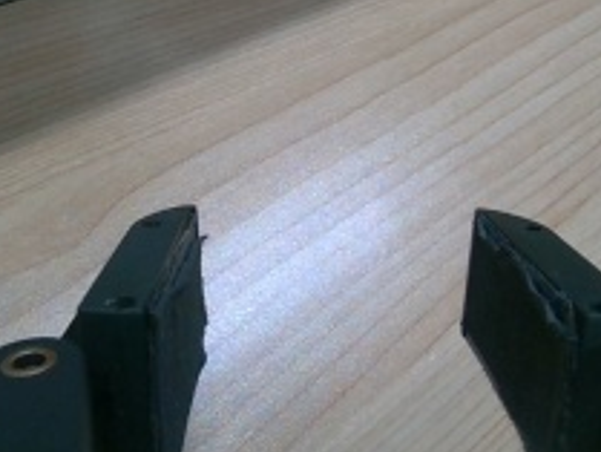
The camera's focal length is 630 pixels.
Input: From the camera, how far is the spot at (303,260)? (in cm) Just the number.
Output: 15.6
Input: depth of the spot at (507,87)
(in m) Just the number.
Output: 0.209
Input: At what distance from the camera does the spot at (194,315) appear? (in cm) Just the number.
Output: 9.8
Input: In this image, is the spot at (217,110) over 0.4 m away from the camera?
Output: no
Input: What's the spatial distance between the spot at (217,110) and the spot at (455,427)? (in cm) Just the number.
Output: 10.4
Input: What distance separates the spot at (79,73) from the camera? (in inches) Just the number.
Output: 6.7
